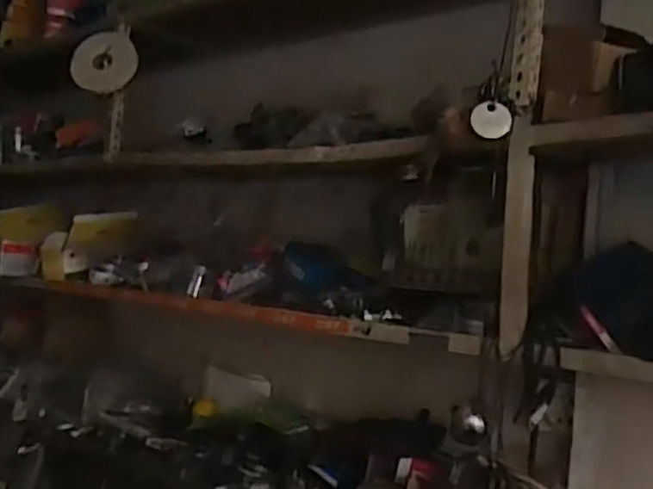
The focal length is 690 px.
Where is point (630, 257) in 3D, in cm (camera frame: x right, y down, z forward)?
(40.1, 1.8, 91.4)

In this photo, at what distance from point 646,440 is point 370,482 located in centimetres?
45.9

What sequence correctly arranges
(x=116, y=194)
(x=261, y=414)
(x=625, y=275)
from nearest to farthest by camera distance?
(x=625, y=275) → (x=261, y=414) → (x=116, y=194)

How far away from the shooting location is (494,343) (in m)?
0.922

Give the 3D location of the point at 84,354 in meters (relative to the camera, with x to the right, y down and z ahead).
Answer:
(-0.653, 0.297, 1.869)

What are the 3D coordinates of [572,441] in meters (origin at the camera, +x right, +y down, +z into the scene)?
(0.376, 0.301, 1.057)

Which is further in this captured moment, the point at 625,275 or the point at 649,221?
the point at 649,221

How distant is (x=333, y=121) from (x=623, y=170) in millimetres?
460

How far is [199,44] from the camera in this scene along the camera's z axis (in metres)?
1.598

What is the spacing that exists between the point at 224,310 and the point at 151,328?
2.196ft

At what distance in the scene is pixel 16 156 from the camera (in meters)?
2.004

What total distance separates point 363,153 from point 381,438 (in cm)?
52.4

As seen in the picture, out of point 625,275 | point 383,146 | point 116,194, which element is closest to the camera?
point 625,275

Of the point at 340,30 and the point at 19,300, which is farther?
the point at 19,300

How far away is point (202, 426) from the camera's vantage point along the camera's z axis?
1.540m

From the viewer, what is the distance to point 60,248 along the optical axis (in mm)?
1676

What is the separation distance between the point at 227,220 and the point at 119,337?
0.492m

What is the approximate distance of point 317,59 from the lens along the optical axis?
1.661 meters

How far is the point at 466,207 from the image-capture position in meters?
1.046

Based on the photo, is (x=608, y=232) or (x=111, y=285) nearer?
(x=608, y=232)

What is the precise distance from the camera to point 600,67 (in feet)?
2.919

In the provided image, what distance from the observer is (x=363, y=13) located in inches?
63.25

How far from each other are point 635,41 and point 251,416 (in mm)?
1067
